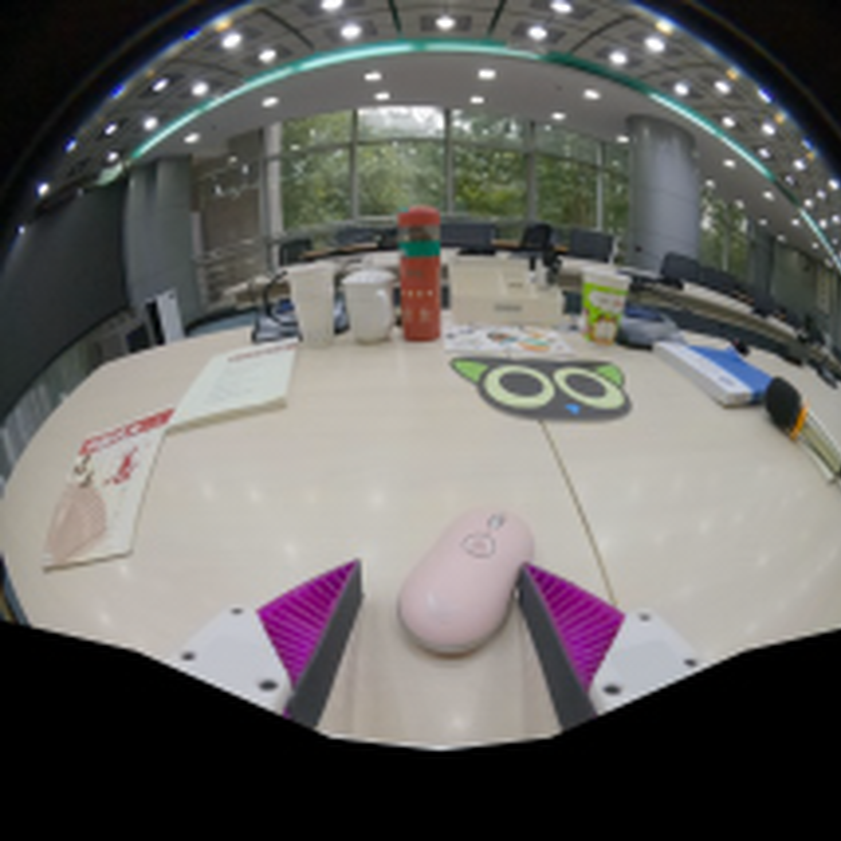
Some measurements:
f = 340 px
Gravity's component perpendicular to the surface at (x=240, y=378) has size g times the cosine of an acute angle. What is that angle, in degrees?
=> 1°
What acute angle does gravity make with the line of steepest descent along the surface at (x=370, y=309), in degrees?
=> 5°
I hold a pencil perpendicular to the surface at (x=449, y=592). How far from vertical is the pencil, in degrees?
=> 6°
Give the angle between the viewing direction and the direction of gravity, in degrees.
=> 58°
